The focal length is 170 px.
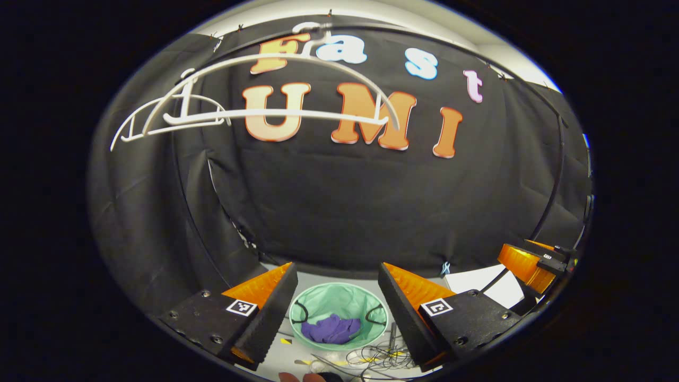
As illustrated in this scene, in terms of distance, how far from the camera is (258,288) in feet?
0.335

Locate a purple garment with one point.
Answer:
[332,329]

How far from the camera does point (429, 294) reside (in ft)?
0.295

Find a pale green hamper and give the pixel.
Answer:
[339,300]

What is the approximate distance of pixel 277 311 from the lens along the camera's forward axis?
91mm

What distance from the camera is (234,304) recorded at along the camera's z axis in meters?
0.068

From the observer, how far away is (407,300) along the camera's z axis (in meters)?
0.088

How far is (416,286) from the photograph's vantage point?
10.6cm

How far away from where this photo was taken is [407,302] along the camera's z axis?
0.086m

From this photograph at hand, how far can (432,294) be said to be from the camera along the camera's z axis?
90mm

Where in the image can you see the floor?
[370,285]
